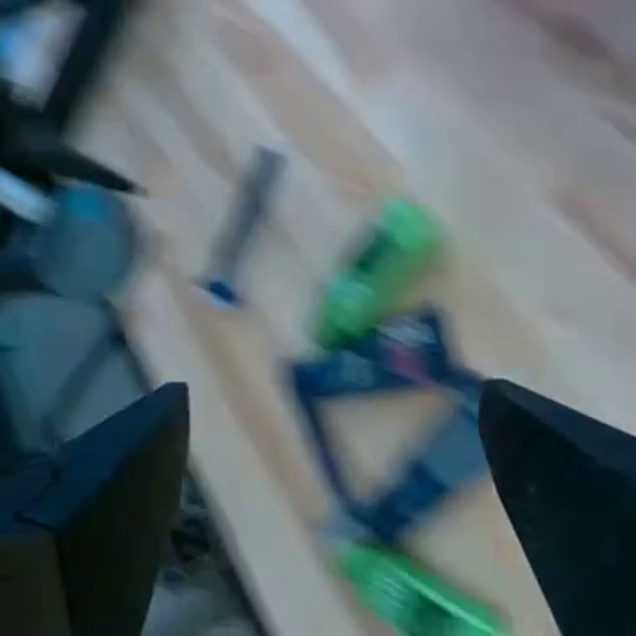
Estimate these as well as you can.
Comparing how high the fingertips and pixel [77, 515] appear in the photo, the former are higher.
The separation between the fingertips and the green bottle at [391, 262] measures 0.22 m.
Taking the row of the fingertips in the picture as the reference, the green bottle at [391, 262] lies above it.
